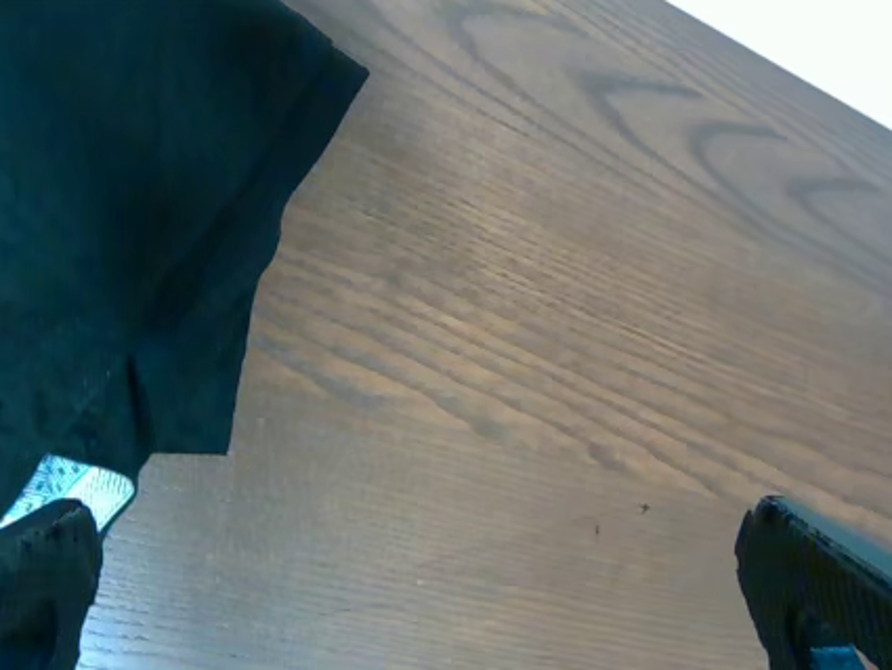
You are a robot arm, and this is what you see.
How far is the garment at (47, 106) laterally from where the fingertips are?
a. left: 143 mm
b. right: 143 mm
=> a
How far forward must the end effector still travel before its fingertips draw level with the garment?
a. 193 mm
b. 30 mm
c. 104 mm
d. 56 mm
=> a
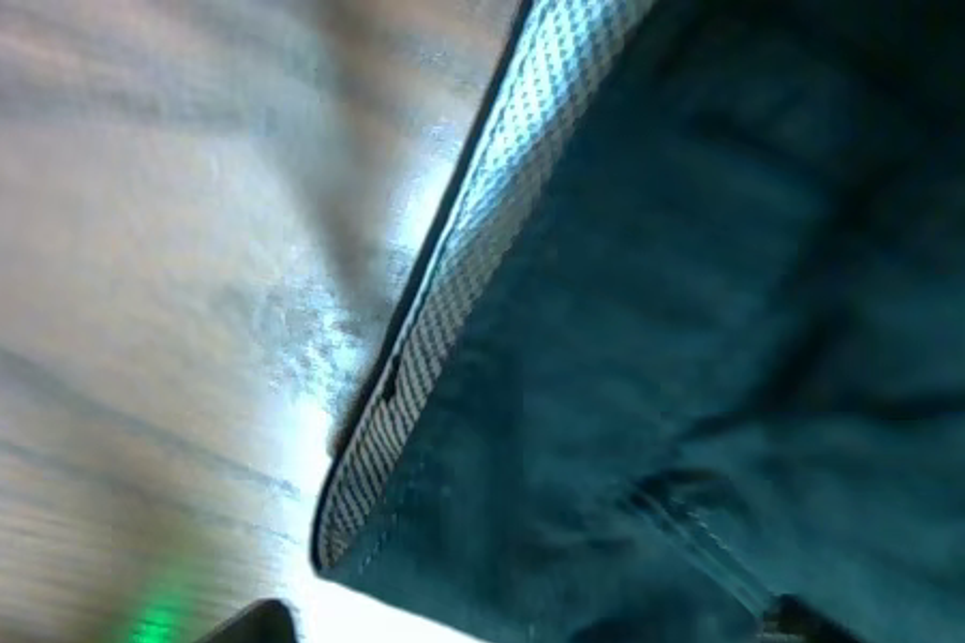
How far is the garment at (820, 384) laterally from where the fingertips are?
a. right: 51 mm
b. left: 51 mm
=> a
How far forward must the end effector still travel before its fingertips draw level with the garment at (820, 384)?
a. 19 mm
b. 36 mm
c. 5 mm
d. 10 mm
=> b
